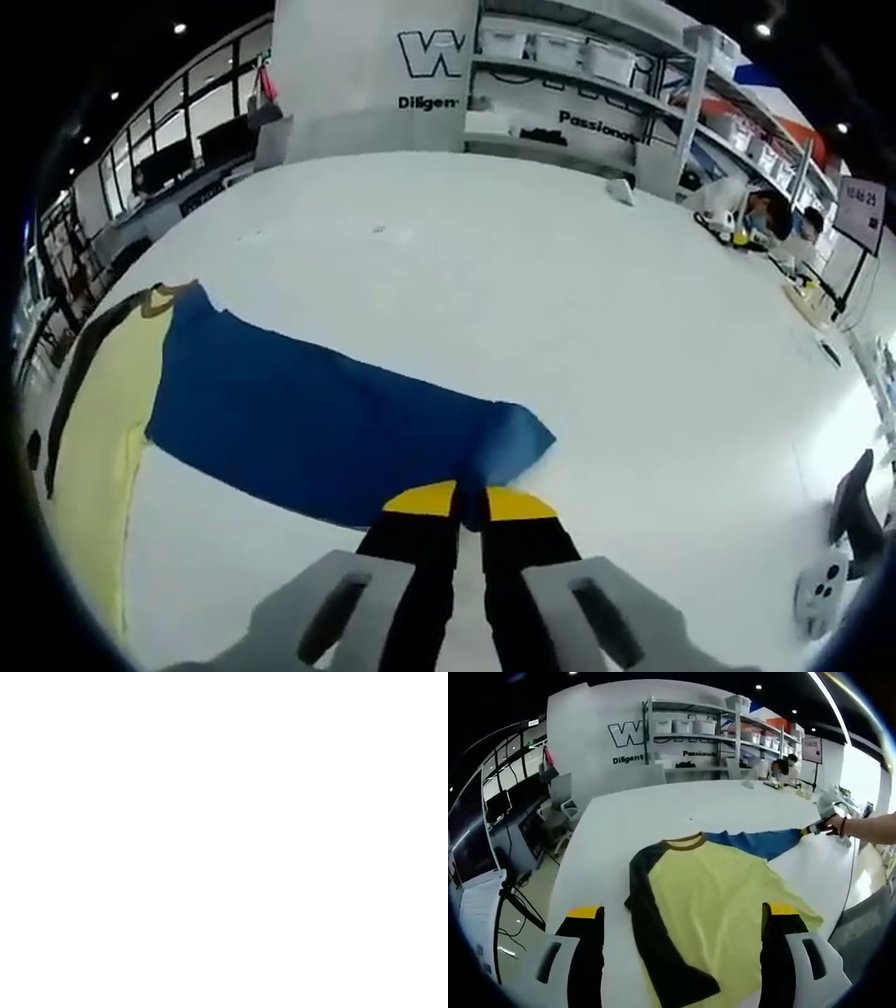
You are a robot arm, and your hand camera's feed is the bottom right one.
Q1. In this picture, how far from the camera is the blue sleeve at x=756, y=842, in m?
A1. 0.355 metres

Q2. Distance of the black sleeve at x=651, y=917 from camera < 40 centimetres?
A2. yep

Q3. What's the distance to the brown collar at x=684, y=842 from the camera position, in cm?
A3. 36.2 centimetres

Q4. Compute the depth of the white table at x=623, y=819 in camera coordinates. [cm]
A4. 47.4 centimetres

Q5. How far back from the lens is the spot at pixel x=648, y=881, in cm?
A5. 26.3 centimetres

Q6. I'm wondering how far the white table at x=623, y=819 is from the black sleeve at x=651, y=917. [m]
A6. 0.359 metres

